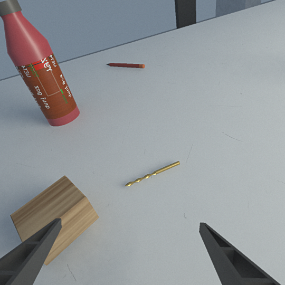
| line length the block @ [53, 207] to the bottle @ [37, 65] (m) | 0.21 |
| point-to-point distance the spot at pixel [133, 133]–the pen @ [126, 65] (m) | 0.27 |
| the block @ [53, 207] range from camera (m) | 0.16 |
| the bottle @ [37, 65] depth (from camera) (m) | 0.27 |
